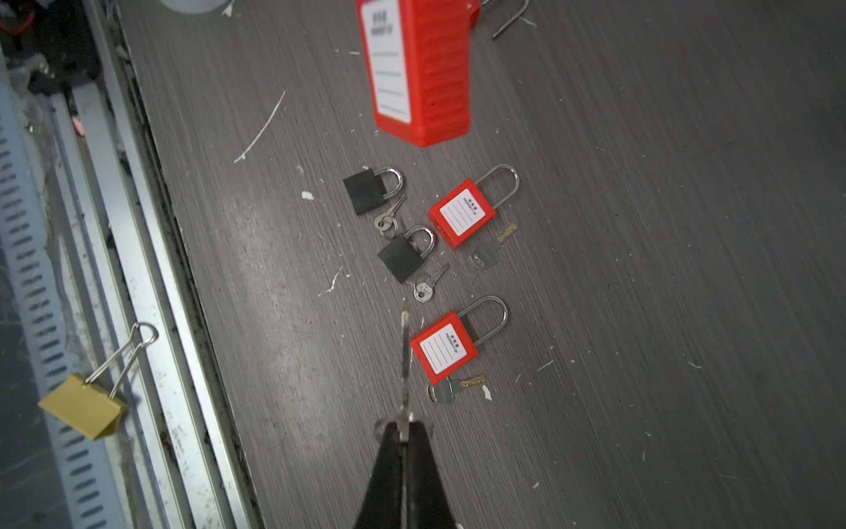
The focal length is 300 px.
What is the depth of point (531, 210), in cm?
27.7
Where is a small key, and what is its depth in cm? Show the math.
Pixel: (442, 393)
Edge pixels: (429, 397), (485, 378)
Apparent span = √((485 − 429)² + (397 − 378)²) = 59 px
Real span ≈ 5.1 cm
Depth = focal length × real span / apparent span = 300 × 5.1 / 59 = 25.9 cm
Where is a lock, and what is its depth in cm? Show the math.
Pixel: (444, 348)
Edge pixels: (447, 314), (477, 356)
Apparent span = √((477 − 447)² + (356 − 314)²) = 52 px
Real span ≈ 4.0 cm
Depth = focal length × real span / apparent span = 300 × 4.0 / 52 = 23.1 cm
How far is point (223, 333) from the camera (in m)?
0.259
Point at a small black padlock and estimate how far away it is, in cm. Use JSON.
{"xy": [365, 186], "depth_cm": 26.3}
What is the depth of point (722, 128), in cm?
29.1
